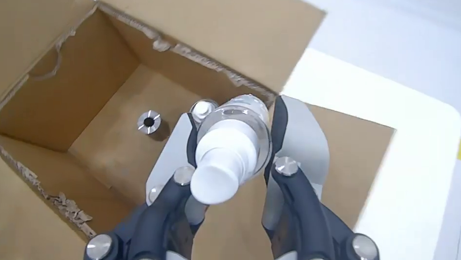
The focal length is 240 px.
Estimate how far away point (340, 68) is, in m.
0.448
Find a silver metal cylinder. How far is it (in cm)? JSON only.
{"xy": [150, 123], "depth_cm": 38.8}
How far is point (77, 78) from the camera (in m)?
0.376
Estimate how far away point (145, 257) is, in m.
0.063
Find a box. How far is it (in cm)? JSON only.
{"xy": [55, 75], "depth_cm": 34.3}
